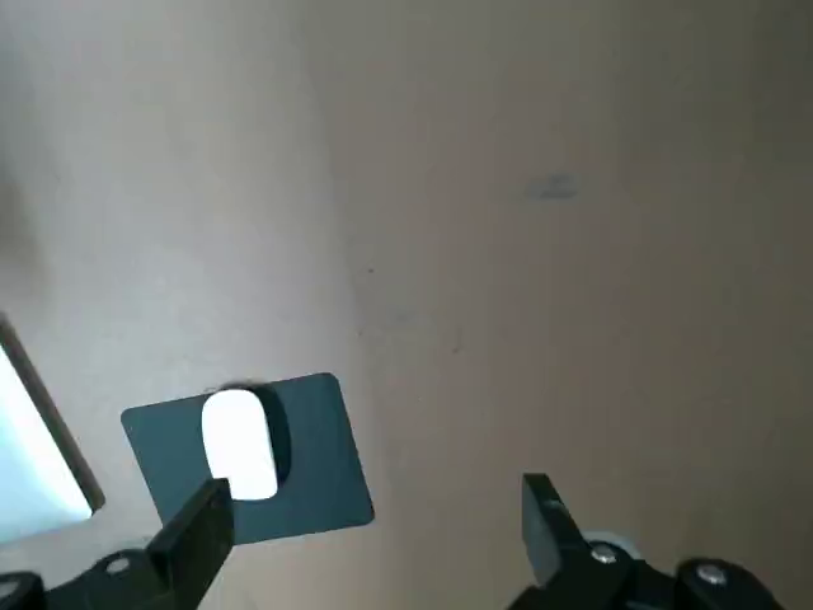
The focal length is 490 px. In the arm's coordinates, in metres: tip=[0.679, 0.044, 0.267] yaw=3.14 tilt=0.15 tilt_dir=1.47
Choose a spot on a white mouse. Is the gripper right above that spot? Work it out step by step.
White mouse: pixel (233, 418)
Where the gripper would land: (403, 291)
Offset right in the picture ≈ -0.149 m
Offset up in the picture ≈ -0.109 m
Picture right, in the arm's axes = (cos(yaw), sin(yaw)) = (cos(3.14), sin(3.14)) = (-1.000, 0.002)
Picture up, in the arm's axes = (-sin(yaw), cos(yaw)) = (-0.002, -1.000)
Move = offset right * picture right + offset up * picture up = -0.149 * (-1.000, 0.002) + (-0.109) * (-0.002, -1.000) = (0.149, 0.109) m
Goal = tip + move = (0.679, 0.044) + (0.149, 0.109) = (0.828, 0.153) m
Distance to move = sqrt(0.149^2 + 0.109^2) = 0.185 m
Lined up (within 0.02 m)? 0.185 >= 0.02, so no
